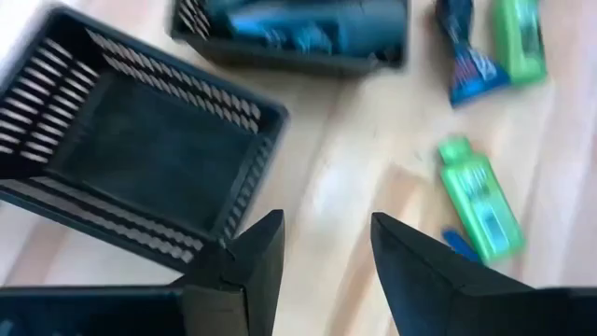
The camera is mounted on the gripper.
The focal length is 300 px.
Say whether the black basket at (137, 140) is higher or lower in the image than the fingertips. The black basket at (137, 140) is higher in the image.
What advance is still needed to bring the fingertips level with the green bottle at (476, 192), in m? The green bottle at (476, 192): 0.112 meters.
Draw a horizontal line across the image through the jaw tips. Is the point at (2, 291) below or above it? In the image, the point at (2, 291) is below the jaw tips.
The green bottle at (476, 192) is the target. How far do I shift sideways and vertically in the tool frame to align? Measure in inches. It's 4.8 inches to the right and 1.5 inches down.
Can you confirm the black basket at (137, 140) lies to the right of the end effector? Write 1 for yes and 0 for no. 0
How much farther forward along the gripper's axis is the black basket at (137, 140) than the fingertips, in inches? 4.6 inches from the fingertips.
